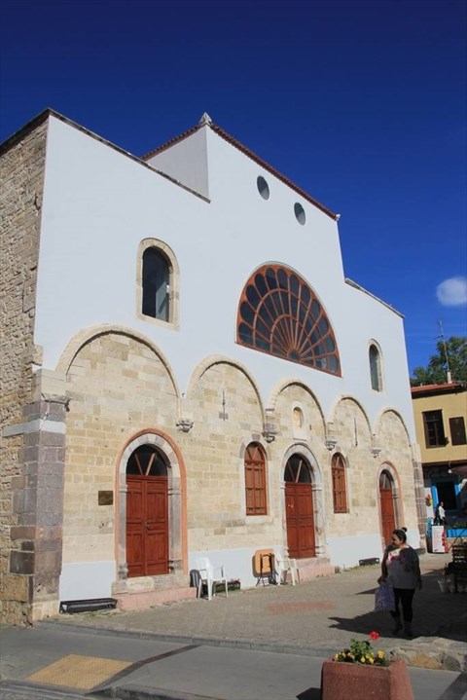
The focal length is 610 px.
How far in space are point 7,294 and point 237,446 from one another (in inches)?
235

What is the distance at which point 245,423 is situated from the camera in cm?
1430

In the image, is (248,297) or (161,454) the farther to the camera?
(248,297)

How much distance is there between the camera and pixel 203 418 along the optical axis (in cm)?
1305

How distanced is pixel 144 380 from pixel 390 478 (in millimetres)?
12051

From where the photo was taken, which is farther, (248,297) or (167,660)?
(248,297)

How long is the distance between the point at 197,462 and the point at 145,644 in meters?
5.37

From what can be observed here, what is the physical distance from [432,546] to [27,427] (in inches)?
640

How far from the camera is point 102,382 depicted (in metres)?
10.9

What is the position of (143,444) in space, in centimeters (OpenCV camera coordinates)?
(-170, 178, 1153)

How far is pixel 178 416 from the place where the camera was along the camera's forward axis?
12.3 metres

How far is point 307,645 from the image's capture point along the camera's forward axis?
675cm

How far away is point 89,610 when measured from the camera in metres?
9.51

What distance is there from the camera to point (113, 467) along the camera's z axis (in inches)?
421

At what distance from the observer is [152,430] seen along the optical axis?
11680 millimetres

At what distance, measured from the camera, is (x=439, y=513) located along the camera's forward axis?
83.5 ft

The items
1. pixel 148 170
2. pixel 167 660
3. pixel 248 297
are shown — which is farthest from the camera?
pixel 248 297

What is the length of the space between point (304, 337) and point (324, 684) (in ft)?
43.8

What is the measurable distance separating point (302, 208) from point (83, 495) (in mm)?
12016

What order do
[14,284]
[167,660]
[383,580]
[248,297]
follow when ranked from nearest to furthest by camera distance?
1. [167,660]
2. [383,580]
3. [14,284]
4. [248,297]

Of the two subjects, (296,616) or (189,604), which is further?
(189,604)

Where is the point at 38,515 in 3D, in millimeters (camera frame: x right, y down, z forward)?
(-2951, 2502, 9258)

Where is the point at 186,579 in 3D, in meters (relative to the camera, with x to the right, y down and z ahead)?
(-0.90, 4.37, 11.65)
